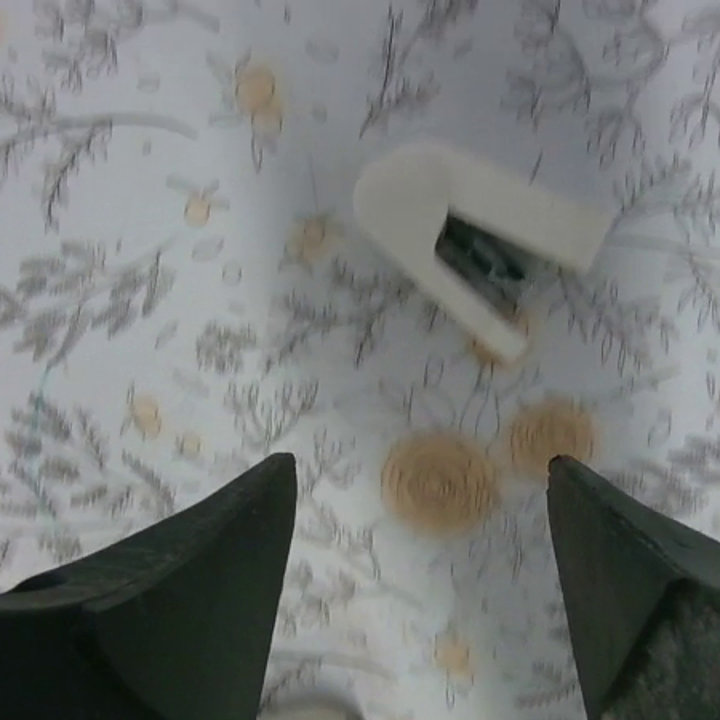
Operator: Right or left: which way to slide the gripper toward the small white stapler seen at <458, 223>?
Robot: right
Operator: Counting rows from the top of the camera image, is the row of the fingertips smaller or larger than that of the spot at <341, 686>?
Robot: smaller
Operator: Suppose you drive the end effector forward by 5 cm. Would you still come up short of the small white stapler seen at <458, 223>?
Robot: yes
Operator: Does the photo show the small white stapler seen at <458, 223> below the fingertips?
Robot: no
